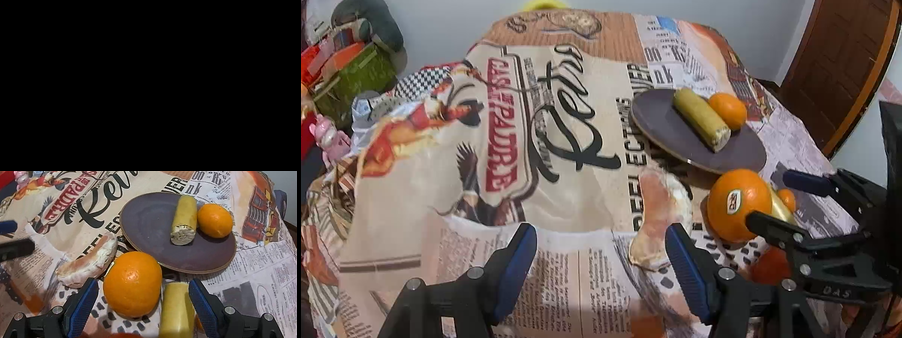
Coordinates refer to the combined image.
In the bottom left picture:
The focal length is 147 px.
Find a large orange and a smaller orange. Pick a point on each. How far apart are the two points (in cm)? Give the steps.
Large orange: pixel (132, 284), depth ≈ 11.9 cm
Smaller orange: pixel (215, 220), depth ≈ 20.2 cm
Gap in the image plane ≈ 13.8 cm
Depth gap = 20.2 − 11.9 = 8.3 cm
Total distance = √(gap in the image plane² + depth gap²) = √(13.8² + 8.3²) = 16.1 cm
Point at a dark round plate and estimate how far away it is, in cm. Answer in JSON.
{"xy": [147, 226], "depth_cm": 22.8}
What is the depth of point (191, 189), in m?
0.33
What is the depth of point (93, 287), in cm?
10.1
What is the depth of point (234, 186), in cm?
31.9
